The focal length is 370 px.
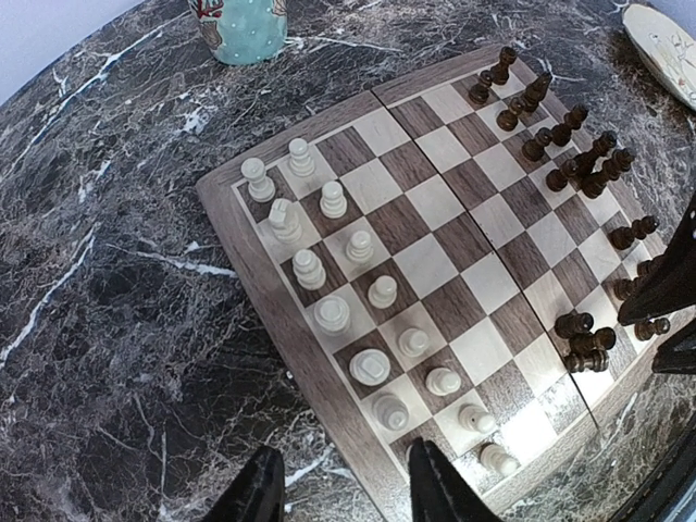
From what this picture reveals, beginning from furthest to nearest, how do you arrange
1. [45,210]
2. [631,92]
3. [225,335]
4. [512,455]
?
[631,92] > [45,210] > [225,335] > [512,455]

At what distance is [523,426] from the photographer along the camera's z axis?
0.191 m

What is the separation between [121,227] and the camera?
0.257 m

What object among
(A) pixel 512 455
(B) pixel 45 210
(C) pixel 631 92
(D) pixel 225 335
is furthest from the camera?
(C) pixel 631 92

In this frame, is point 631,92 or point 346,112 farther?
point 631,92

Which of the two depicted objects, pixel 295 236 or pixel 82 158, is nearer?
pixel 295 236

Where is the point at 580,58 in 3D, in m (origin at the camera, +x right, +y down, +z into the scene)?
(0.261, -0.221, 0.303)

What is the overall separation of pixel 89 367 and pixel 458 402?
0.257 meters

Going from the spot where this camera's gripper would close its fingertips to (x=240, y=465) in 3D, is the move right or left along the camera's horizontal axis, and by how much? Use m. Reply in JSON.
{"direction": "left", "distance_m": 0.066}

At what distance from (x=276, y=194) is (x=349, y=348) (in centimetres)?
10.6

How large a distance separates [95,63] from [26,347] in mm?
302

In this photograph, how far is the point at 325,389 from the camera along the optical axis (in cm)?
20.2

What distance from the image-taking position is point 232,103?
0.934 feet

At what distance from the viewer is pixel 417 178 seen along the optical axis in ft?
0.767

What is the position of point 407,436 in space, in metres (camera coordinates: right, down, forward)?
(0.039, 0.098, 0.193)

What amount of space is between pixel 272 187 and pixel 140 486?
0.751 feet

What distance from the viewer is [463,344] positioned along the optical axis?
0.675 feet

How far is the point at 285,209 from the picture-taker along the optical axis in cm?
19.1

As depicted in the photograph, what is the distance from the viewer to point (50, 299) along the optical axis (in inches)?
9.55

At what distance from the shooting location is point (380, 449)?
0.192 m

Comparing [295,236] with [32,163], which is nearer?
[295,236]

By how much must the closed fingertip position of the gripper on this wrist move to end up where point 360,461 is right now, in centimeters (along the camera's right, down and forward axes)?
(1.0, 5.8, 9.8)

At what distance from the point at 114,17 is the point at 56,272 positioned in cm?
35.2

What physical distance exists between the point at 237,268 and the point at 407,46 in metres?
0.250

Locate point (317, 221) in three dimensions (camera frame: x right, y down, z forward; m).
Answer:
(-0.013, -0.025, 0.228)

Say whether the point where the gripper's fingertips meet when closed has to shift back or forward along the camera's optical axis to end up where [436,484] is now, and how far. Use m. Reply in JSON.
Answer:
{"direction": "back", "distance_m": 0.023}

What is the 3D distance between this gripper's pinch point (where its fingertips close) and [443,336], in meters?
0.129
